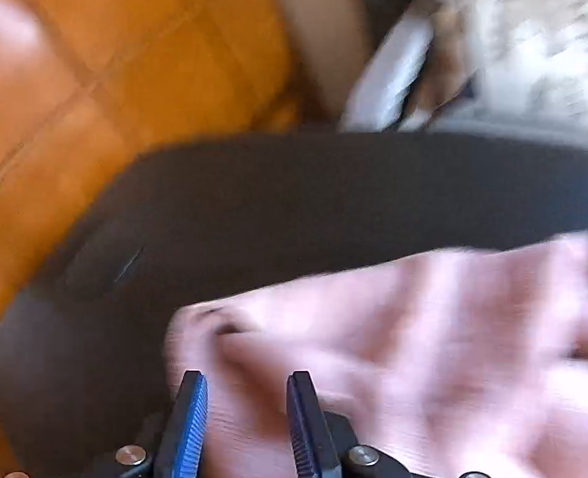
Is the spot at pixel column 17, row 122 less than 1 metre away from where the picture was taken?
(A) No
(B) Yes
(B)
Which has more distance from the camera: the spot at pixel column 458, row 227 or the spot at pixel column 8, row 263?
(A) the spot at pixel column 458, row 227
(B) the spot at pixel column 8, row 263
(B)
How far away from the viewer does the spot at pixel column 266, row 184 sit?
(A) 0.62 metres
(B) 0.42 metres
(B)
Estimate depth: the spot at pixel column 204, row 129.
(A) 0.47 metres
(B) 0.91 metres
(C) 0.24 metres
(B)
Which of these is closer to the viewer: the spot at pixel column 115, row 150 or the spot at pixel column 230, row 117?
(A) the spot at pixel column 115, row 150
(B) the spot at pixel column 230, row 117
(A)
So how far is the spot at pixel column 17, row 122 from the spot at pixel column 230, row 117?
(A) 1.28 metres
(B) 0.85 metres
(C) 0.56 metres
(C)
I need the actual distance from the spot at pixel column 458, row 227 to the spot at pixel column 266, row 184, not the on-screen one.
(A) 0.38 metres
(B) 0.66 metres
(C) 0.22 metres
(C)
